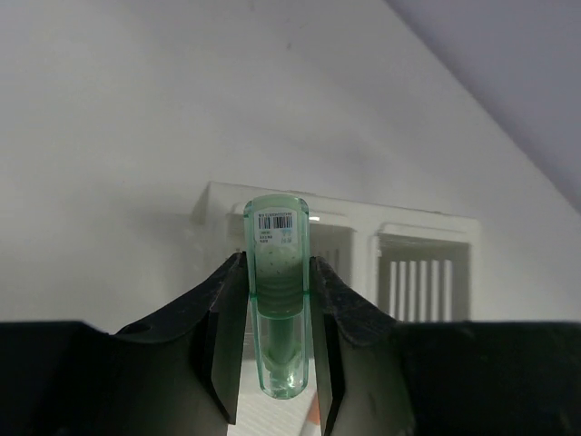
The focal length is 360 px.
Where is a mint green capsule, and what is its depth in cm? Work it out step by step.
Location: (276, 291)
Edge pixels: (274, 194), (287, 399)
Size in the image = sqrt((287 - 274)^2 + (399 - 194)^2) = 205 px
Actual size: about 9.1 cm
Distance from the camera = focal length * actual size / size in the image = 360 * 9.1 / 205 = 16.0 cm
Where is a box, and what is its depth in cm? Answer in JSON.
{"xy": [427, 230], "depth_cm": 24.2}
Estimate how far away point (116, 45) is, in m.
0.30
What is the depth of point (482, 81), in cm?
43.7
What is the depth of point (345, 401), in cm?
6.2
